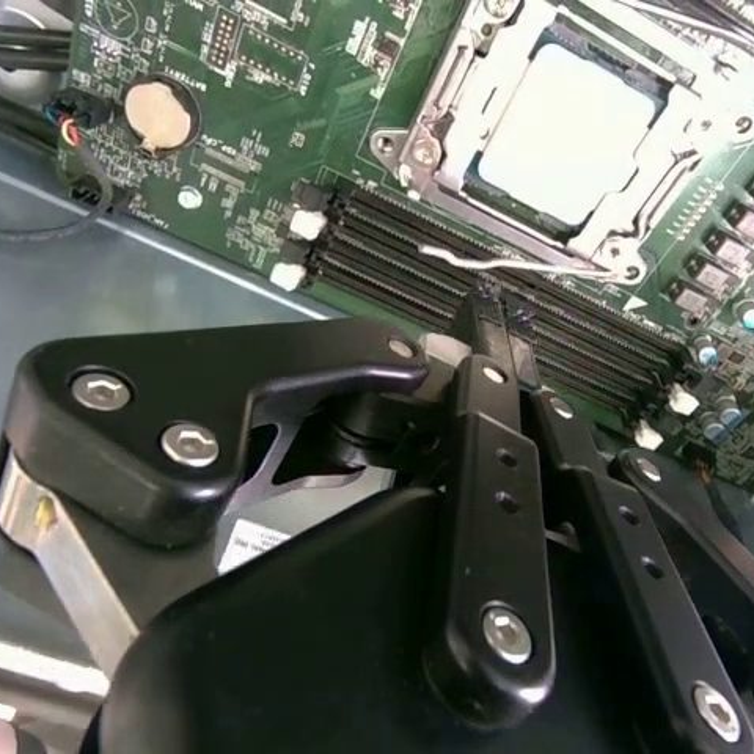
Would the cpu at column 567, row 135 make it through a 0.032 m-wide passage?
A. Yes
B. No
B.
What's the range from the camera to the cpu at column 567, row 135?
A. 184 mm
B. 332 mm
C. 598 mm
A.
